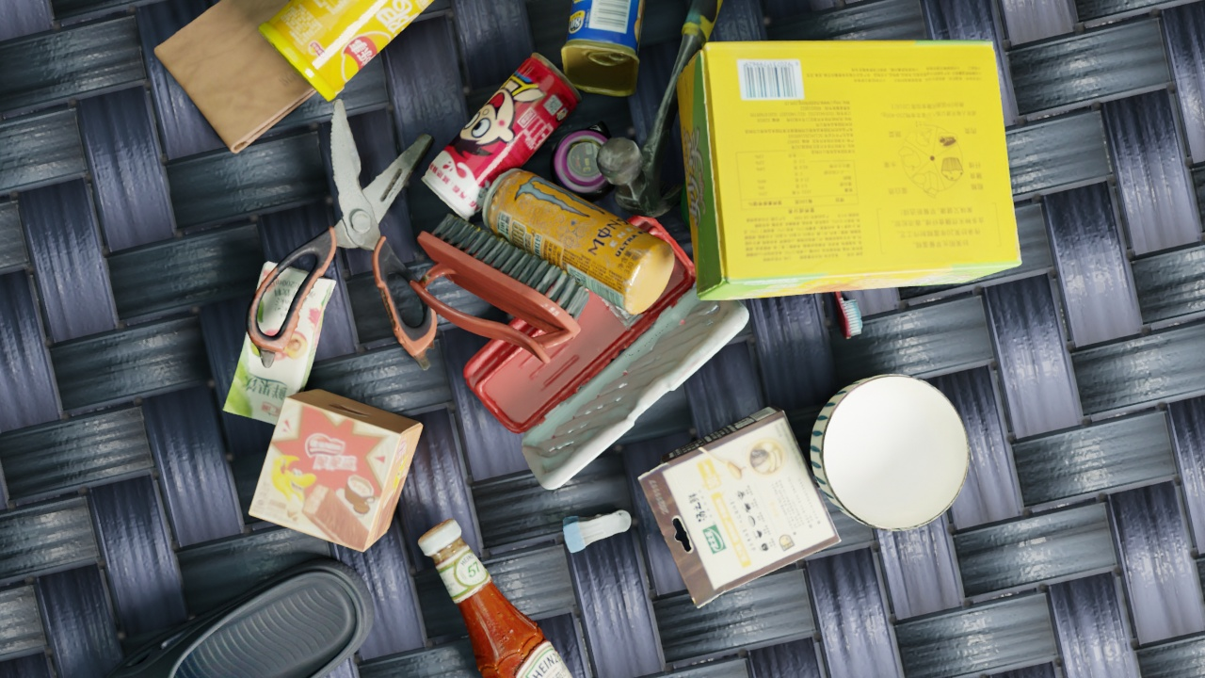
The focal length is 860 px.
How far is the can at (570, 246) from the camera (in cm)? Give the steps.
Edges: (491, 184), (666, 289)
Physical span parallel to the image plane ~ 15.3 cm
Span in pixels = sqrt((666 - 491)**2 + (289 - 184)**2) = 204 px
Depth = focal length * physical span / span in pixels = 860 * 15.3 / 204 = 64.5 cm
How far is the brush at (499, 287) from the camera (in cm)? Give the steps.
Edges: (419, 244), (577, 323)
Physical span parallel to the image plane ~ 13.3 cm
Span in pixels = sqrt((577 - 419)**2 + (323 - 244)**2) = 177 px
Depth = focal length * physical span / span in pixels = 860 * 13.3 / 177 = 64.6 cm
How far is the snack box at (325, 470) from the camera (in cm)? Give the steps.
Edges: (358, 401), (313, 536)
Physical span parallel to the image plane ~ 11.1 cm
Span in pixels = sqrt((358 - 313)**2 + (536 - 401)**2) = 142 px
Depth = focal length * physical span / span in pixels = 860 * 11.1 / 142 = 67.2 cm
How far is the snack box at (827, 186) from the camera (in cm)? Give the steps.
Edges: (684, 169), (1010, 169)
Physical span parallel to the image plane ~ 22.0 cm
Span in pixels = 1010 - 684 = 326 px
Depth = focal length * physical span / span in pixels = 860 * 22.0 / 326 = 58.0 cm
